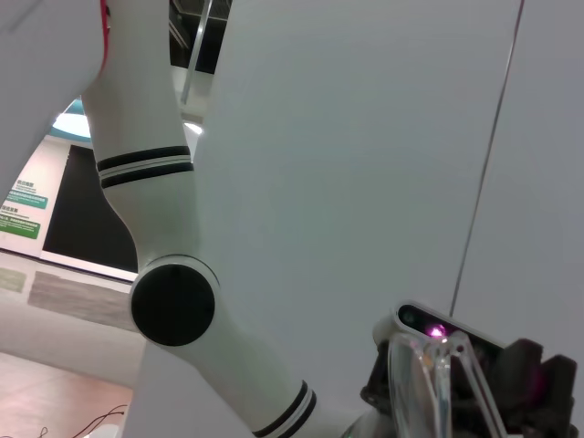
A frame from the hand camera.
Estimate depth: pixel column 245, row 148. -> Looks like 2.4 ft.
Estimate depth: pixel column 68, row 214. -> Looks like 13.4 ft.
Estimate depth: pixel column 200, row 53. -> Looks like 12.3 ft.
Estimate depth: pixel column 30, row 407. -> Looks like 8.2 ft.
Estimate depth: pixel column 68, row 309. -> Looks like 12.5 ft.
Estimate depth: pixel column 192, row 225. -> Looks like 1.4 ft.
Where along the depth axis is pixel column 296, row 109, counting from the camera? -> Roughly 2.4 ft from the viewpoint.
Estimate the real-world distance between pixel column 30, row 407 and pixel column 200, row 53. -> Close to 7.8 ft.
